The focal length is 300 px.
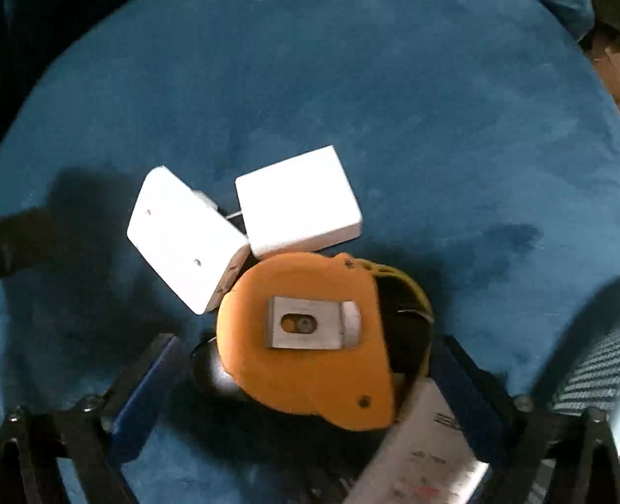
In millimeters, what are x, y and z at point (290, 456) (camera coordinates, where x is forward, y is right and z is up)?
(115, -8, -93)

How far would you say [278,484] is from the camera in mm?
110

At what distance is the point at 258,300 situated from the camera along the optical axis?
99 millimetres

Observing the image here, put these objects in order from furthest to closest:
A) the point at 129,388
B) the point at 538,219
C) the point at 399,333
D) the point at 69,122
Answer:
the point at 69,122 → the point at 538,219 → the point at 399,333 → the point at 129,388

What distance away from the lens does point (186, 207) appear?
11.5 centimetres

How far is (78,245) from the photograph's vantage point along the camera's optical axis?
0.459 ft

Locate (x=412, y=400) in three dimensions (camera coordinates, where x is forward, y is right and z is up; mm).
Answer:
(104, 41, -58)

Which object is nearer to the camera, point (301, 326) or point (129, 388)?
point (129, 388)

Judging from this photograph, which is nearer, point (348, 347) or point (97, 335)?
point (348, 347)

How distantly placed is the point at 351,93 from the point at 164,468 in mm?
230

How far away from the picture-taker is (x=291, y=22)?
0.18 metres

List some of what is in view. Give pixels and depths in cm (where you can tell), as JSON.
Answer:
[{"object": "orange tape measure", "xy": [308, 333], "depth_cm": 9.6}, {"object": "white remote", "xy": [406, 500], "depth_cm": 8.6}, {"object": "light blue mesh basket", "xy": [612, 387]}]

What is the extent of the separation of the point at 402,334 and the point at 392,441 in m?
0.04

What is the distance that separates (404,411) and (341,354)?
4.1 centimetres

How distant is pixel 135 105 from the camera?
163 mm

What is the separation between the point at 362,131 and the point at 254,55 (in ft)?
0.31

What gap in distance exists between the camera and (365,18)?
0.18m

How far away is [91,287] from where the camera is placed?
0.441 ft
